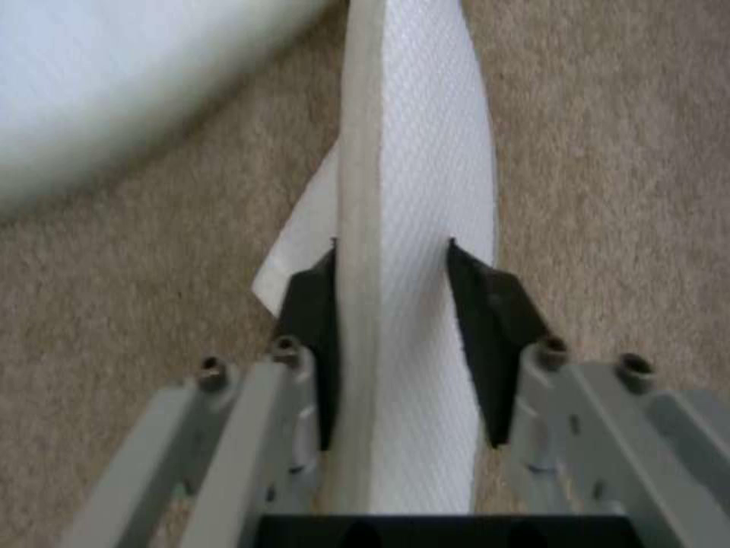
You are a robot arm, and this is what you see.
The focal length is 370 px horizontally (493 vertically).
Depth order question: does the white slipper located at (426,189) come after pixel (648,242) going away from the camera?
No

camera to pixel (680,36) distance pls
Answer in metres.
Around 0.276 metres.

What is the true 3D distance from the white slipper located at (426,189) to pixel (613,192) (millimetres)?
Around 168 millimetres, point to point.

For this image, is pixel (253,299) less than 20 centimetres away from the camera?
Yes

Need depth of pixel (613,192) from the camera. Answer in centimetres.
Approximately 23.0 centimetres.

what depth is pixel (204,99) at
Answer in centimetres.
The depth is 13.9 centimetres.

